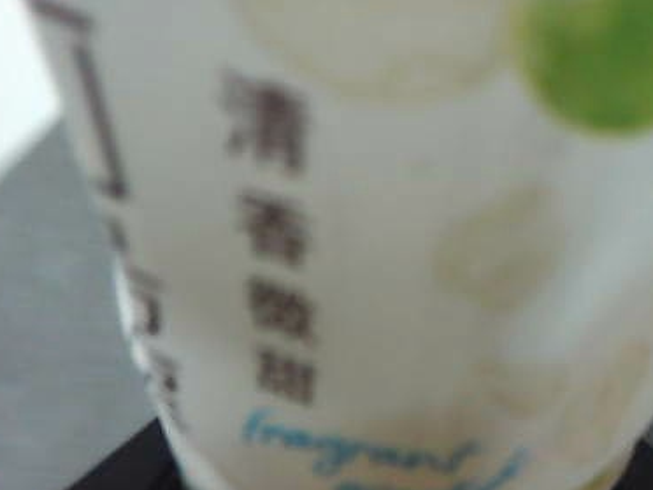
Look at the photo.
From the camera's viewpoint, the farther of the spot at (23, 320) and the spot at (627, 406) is the spot at (23, 320).
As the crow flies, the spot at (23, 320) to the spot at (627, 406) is 56.5 cm.
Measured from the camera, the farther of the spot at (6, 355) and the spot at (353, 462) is the spot at (6, 355).
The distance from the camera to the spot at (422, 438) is 6.1 cm.
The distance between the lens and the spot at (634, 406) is 7.5 cm.
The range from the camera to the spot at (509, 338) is 5.7 cm.
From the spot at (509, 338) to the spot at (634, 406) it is 2.6 cm.
